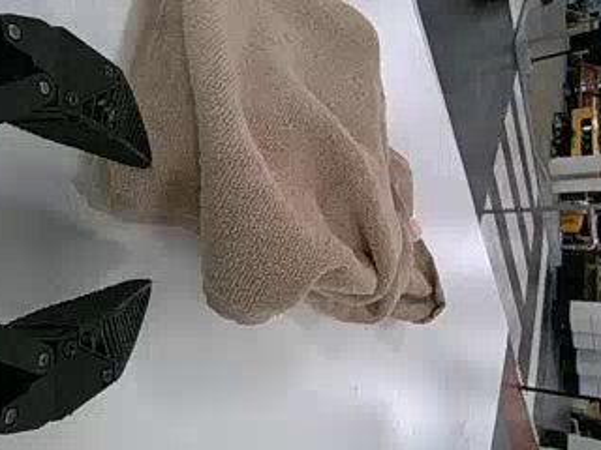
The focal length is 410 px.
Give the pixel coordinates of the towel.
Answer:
(273,160)

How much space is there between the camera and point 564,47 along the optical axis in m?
7.820

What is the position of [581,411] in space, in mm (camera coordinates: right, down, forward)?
(4554, 3038, 6605)

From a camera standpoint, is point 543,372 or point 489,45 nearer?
point 489,45

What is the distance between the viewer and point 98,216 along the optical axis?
0.193 meters

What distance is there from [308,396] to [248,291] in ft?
0.552

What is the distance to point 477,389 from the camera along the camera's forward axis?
27.14 inches

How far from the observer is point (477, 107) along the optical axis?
392.6 cm

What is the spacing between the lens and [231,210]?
18.7cm

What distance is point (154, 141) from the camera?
20.5 centimetres

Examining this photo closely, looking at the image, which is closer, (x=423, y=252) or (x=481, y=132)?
(x=423, y=252)

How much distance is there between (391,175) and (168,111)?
0.722 ft

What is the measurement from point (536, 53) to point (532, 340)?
4.486 metres

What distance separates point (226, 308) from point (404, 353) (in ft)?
1.079

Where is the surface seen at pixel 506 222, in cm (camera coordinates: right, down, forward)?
(235.2, -3.1, 466.7)

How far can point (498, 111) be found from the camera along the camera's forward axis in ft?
15.232

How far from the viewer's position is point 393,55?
46.2 centimetres

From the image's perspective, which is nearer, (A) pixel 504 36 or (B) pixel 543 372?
(A) pixel 504 36
